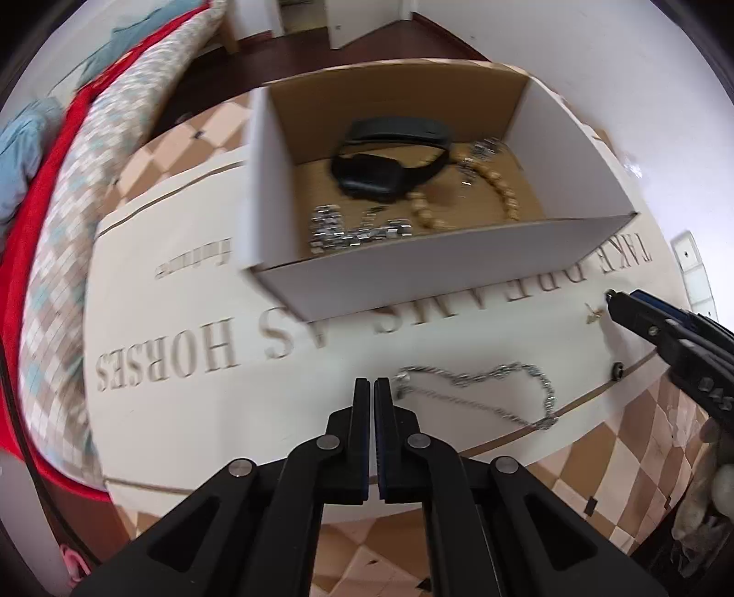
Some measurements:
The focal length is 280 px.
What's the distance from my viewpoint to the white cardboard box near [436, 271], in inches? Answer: 4.5
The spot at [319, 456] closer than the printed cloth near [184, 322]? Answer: Yes.
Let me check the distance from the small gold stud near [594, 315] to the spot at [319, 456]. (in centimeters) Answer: 18.5
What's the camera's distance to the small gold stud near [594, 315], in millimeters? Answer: 144
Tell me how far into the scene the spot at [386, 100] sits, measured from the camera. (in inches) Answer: 5.4
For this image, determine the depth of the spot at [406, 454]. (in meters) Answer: 0.074
